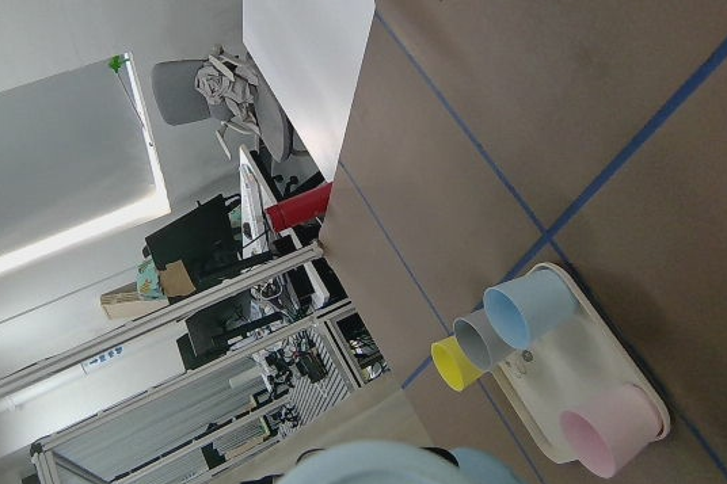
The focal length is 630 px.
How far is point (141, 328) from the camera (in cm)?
144.6
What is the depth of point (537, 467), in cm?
97.0
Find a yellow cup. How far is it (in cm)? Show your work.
Location: (455, 368)
Edge pixels: (437, 342), (469, 384)
Apparent size = √((469 − 437)² + (384 − 342)²) = 53 px
True size ≈ 7.6 cm
Depth = focal length × true size / apparent size = 630 × 7.6 / 53 = 90.3 cm
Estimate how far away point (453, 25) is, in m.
0.751
